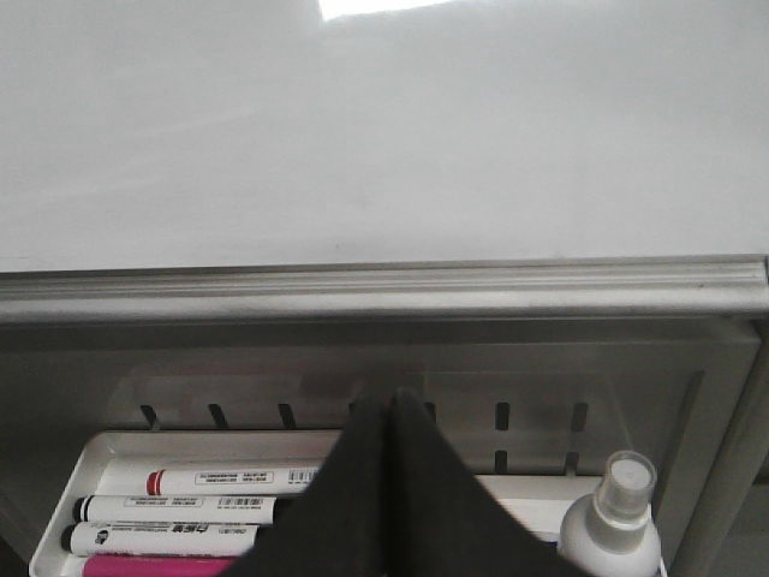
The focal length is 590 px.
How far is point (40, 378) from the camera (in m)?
0.32
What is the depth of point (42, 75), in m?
0.24
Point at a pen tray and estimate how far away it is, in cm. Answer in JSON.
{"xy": [71, 493], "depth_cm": 32.6}
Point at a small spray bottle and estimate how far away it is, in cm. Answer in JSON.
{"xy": [612, 524], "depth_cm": 25.7}
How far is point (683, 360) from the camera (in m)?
0.28
